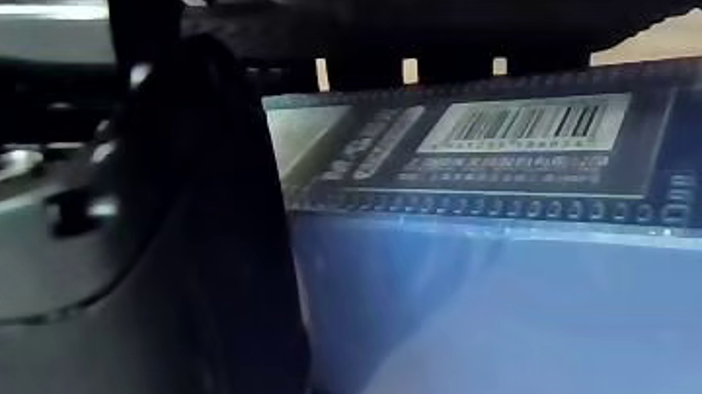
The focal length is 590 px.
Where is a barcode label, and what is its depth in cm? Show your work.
Position in the image: (564, 123)
Opposite edges: (435, 124), (620, 122)
Span in the image = √((620 - 435)² + (124 - 122)²) = 185 px
Physical span ≈ 2.6 cm
Distance from the camera = focal length · physical span / span in the image = 590 · 2.6 / 185 = 8.3 cm
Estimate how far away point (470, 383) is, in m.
0.084
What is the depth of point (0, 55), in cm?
5.4
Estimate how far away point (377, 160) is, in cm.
8.7
